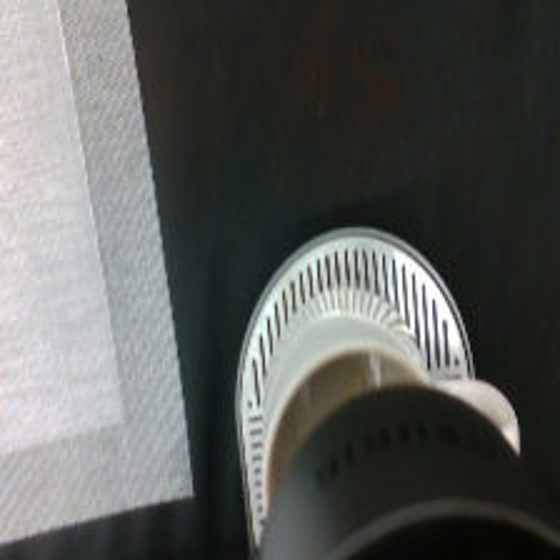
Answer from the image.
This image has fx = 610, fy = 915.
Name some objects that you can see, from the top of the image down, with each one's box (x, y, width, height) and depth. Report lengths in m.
- white paper napkin: [0, 0, 192, 542]; 0.416 m
- white cup: [262, 315, 258, 193]; 0.302 m
- black cylindrical object: [260, 388, 300, 172]; 0.156 m

